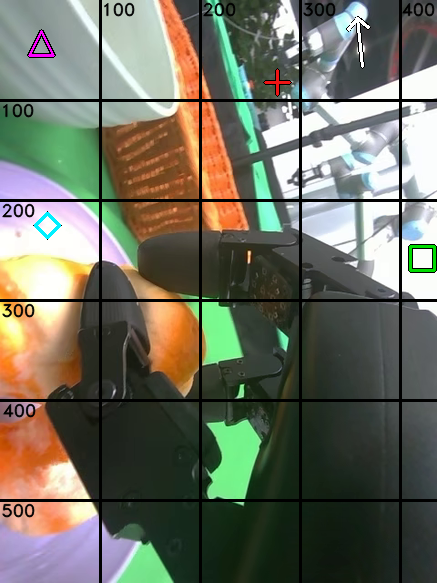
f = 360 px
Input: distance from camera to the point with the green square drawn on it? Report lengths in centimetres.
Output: 173.1 cm.
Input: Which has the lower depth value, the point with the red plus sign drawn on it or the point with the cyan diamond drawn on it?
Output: The point with the cyan diamond drawn on it.
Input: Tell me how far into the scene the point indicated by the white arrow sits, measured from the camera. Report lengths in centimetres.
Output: 109.2 cm.
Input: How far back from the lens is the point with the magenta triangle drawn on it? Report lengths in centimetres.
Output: 13.1 cm.
